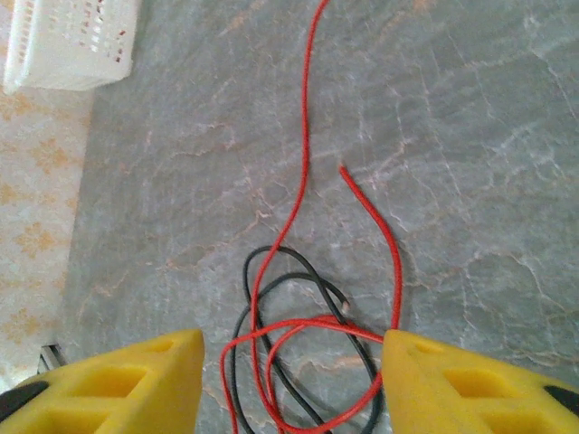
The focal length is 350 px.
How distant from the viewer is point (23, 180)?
55.7cm

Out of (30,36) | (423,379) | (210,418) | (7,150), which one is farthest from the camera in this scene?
(7,150)

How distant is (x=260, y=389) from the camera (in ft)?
0.68

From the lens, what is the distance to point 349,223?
0.18 meters

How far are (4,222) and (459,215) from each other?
65.6 cm

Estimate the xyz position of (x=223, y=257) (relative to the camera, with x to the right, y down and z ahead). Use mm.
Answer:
(-50, 31, 254)

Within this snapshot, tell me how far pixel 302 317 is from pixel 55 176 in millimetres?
574

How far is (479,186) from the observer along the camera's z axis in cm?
13.9

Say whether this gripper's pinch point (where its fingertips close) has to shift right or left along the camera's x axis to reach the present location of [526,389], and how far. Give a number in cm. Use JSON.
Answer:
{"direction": "right", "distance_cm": 4.1}

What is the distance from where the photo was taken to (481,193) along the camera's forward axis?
13.8cm

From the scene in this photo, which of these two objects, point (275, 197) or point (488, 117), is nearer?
point (488, 117)

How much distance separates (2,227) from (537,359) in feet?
2.25

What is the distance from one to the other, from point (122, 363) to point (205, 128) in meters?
0.25

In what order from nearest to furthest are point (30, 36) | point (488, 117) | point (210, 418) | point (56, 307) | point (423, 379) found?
point (423, 379) → point (488, 117) → point (210, 418) → point (30, 36) → point (56, 307)

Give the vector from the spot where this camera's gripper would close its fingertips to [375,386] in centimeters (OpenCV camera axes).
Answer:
(3.6, 4.0, 6.0)

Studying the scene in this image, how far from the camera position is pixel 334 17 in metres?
0.20

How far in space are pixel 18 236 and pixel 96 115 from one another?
23.7 centimetres

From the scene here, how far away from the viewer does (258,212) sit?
0.763 feet

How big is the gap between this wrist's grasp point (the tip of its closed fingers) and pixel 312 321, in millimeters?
83

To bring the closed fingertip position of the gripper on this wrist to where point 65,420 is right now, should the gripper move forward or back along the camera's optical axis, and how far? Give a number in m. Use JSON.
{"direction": "back", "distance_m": 0.035}

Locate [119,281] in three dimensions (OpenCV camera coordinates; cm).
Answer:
(-19.1, 7.5, 38.7)

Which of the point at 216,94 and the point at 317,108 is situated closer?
the point at 317,108

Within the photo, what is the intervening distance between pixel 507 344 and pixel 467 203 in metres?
0.05

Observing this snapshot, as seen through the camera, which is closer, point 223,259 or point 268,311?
point 268,311

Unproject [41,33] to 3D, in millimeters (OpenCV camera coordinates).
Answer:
(-245, -175, 340)

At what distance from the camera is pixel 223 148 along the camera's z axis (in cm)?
27.1

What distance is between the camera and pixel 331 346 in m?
0.18
